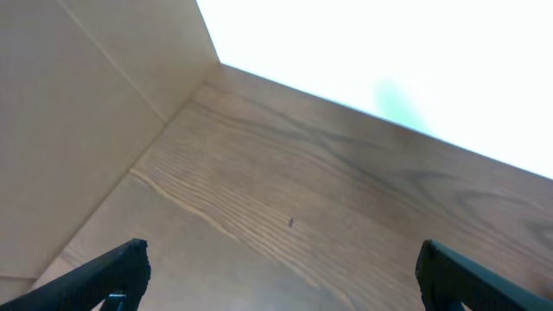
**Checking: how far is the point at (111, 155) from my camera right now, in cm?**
54.7

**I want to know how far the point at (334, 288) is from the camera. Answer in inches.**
17.6

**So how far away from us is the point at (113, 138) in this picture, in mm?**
536

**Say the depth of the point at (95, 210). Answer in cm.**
56.4

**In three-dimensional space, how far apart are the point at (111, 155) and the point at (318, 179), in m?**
0.407

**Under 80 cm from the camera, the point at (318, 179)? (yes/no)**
Yes.

